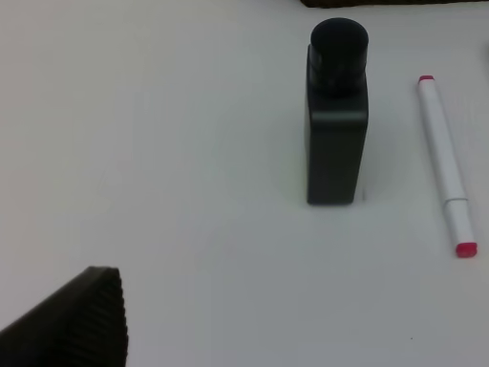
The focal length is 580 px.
(1) What distance is the pump bottle from the camera at? Answer in inches.
Solution: 13.1
(2) Edge to edge, how wide is the marker? Answer in inches.
Solution: 0.6
(3) Range to the marker? Answer in inches.
Solution: 16.6
